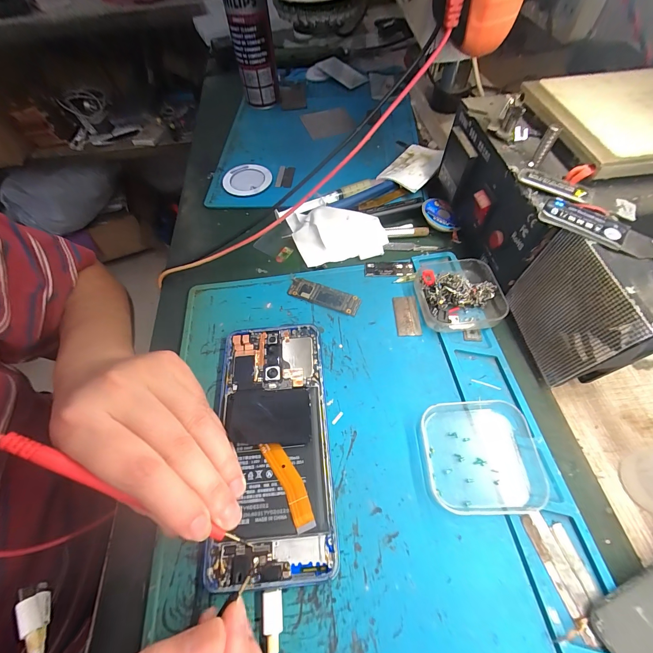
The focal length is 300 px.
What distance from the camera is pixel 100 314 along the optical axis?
0.928ft

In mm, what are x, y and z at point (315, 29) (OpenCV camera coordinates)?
(-11, -295, 300)

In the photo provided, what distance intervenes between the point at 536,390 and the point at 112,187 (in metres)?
1.46

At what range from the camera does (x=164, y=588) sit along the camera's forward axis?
0.553ft

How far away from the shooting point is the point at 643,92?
0.718 feet

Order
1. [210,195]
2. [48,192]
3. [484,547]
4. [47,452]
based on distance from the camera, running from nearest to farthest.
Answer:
[47,452] → [484,547] → [210,195] → [48,192]

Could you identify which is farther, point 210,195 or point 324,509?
point 210,195

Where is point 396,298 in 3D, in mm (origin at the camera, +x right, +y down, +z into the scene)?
(60, -25, 264)

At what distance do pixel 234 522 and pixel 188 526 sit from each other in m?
0.03

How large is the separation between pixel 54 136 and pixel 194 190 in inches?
33.54

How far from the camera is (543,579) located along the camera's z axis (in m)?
0.16

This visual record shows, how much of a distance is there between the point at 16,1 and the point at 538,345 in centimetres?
118.8

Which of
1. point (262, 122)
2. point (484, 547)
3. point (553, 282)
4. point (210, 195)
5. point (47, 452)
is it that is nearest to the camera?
point (47, 452)

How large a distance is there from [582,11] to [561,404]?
1.857 feet

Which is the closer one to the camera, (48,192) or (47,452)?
(47,452)

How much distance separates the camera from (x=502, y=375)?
0.735ft

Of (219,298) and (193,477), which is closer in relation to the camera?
(193,477)

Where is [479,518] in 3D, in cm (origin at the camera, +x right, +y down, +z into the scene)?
(9.0, 11.3, 18.0)

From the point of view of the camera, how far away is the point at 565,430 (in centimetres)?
20.7

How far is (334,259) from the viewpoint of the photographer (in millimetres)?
291

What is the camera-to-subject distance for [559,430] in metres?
0.20

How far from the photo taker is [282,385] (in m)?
0.22

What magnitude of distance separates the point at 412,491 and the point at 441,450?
3.1 cm
